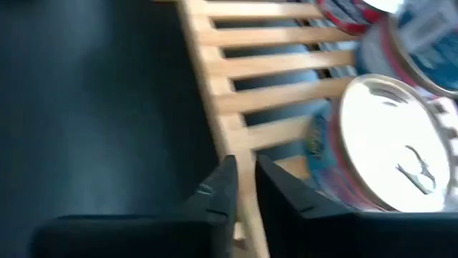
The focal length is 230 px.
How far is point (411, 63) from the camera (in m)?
0.169
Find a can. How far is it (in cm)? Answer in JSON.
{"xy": [381, 160], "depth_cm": 12.9}
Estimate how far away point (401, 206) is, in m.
0.122
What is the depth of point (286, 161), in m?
0.161
